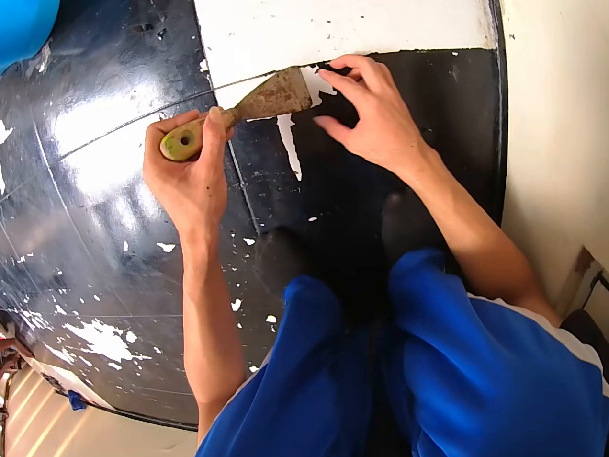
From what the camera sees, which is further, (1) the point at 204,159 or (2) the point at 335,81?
(2) the point at 335,81

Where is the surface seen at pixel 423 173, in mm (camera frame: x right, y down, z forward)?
(128, -60, 293)

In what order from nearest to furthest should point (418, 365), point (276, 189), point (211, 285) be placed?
point (418, 365) < point (211, 285) < point (276, 189)

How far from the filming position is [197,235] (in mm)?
264

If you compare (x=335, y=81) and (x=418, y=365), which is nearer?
(x=418, y=365)

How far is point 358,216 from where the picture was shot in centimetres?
43.4

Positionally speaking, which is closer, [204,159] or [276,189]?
[204,159]

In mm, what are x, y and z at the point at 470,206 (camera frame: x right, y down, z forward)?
(190, -25, 297)

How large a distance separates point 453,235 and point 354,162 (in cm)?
16.7

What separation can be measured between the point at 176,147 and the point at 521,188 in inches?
16.87

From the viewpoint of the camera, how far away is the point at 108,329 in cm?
68.0

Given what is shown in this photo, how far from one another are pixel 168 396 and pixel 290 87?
3.625 feet

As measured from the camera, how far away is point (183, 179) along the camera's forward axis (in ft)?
0.793

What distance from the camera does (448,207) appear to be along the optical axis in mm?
296

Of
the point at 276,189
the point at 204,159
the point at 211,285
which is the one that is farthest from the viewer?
the point at 276,189

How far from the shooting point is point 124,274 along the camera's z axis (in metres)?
0.540

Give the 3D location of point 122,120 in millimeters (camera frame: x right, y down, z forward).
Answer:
(-288, -165, 371)

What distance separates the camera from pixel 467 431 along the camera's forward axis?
0.115m

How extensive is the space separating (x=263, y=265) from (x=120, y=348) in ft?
2.146

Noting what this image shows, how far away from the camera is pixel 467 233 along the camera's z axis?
0.296 meters

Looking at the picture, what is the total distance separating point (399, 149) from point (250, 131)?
0.200 meters

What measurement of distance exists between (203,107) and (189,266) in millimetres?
222

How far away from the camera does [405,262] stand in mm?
406
